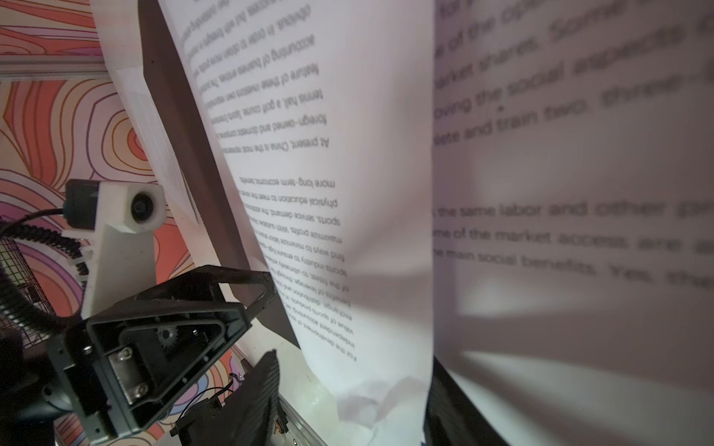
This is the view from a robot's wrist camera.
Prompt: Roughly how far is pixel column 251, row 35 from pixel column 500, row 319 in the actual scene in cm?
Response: ~10 cm.

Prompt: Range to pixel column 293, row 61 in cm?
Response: ~6 cm.

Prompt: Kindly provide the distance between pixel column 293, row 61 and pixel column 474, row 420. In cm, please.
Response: ~10 cm.

